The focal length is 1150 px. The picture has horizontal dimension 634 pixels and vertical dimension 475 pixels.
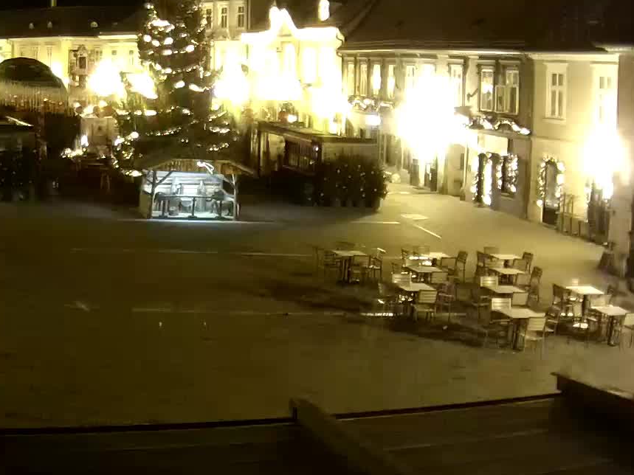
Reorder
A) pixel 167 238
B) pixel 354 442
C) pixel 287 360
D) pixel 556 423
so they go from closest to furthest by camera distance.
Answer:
pixel 354 442 < pixel 556 423 < pixel 287 360 < pixel 167 238

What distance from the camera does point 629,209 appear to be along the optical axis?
28848mm

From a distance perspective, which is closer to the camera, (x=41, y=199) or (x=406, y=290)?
(x=406, y=290)

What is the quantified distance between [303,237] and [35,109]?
3226 centimetres

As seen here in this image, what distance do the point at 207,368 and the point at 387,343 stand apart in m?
3.85

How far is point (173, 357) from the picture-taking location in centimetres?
1866

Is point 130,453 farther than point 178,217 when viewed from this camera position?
No

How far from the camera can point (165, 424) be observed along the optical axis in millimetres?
10382

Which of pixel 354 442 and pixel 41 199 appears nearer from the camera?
pixel 354 442

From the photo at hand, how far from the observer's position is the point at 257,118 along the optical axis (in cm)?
6064

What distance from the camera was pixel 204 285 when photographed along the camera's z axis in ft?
82.0

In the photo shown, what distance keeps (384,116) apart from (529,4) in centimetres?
942

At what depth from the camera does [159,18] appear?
149 ft

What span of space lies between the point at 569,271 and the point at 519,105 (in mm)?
11326

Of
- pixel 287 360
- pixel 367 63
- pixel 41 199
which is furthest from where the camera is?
pixel 367 63

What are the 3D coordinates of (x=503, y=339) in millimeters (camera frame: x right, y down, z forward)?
(3312, 1831, 21227)

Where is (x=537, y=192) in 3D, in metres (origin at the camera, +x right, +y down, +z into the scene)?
(7.00, -1.44, 37.96)

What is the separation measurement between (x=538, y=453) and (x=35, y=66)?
57.5 metres

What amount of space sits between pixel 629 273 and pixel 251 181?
2018 centimetres

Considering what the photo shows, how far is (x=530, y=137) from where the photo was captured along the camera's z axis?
38.3 m

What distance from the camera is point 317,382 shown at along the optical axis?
17467 mm

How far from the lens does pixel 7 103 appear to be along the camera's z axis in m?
61.9

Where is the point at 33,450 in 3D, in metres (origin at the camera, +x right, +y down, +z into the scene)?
(-2.37, 1.79, 9.44)
